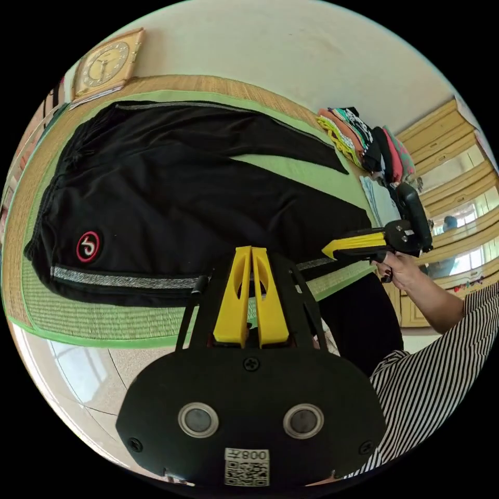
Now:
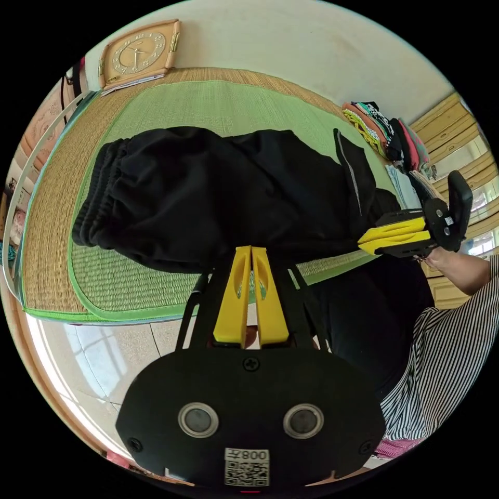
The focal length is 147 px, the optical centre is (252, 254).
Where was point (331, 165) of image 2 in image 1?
[259, 180]
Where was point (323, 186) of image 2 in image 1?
[230, 212]
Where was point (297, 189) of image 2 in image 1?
[181, 223]
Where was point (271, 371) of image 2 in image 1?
on the gripper
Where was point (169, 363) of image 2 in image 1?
on the gripper
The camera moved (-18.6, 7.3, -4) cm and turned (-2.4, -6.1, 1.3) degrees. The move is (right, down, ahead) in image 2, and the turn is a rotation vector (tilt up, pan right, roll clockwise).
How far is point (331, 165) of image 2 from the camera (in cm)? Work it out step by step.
In image 1: (259, 180)
Lens distortion: too large to triangulate
Depth by eye ~ 34.5 cm
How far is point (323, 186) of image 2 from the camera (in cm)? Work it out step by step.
In image 1: (230, 212)
Lens distortion: too large to triangulate
Depth by eye ~ 31.1 cm
